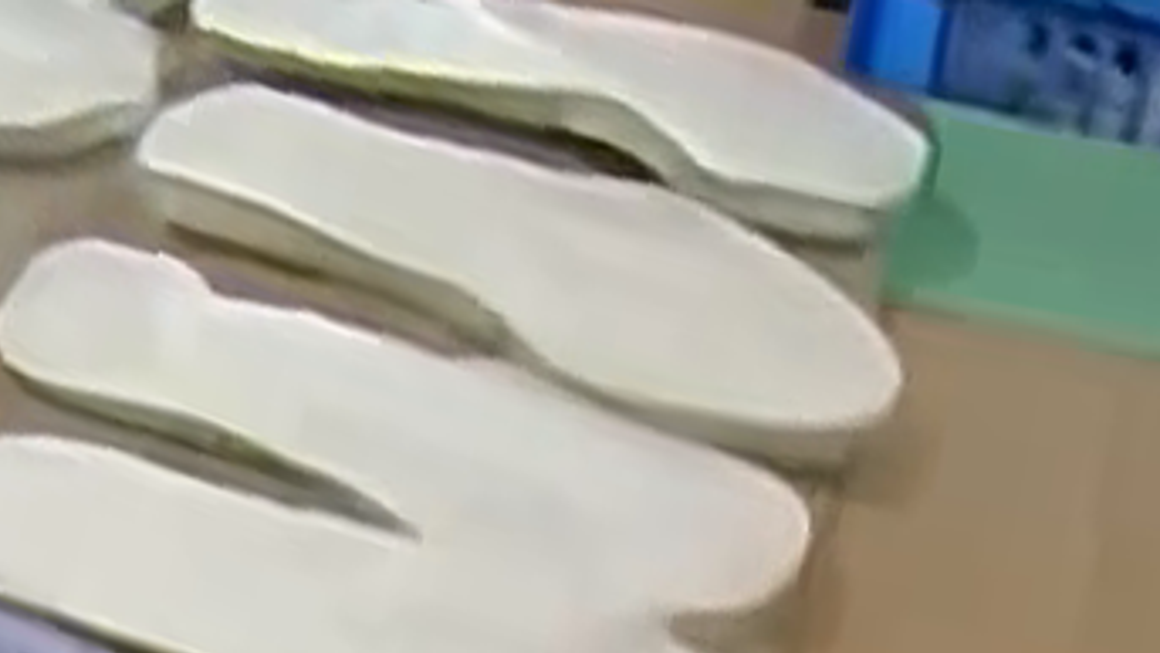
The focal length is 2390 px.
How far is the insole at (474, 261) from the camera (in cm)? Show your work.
Edges: (164, 111), (898, 401)
True size ≈ 27.2 cm
Apparent size = √((898 - 164)² + (401 - 111)²) = 789 px
Depth = focal length · true size / apparent size = 2390 · 27.2 / 789 = 82.4 cm
